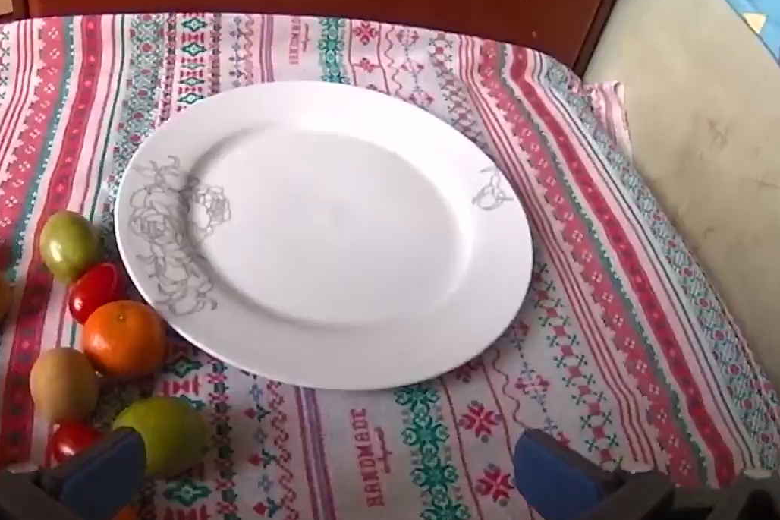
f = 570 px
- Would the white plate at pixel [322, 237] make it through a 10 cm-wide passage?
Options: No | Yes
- No
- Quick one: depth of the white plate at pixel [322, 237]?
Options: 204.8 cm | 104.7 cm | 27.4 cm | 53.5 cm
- 27.4 cm
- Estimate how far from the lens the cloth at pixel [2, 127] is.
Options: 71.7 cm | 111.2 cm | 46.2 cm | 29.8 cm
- 29.8 cm
